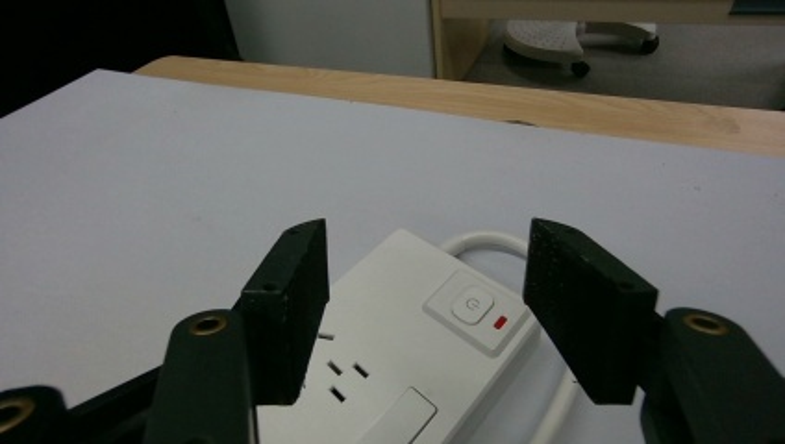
The camera depth at the power button located at <473, 304> is 17 centimeters.
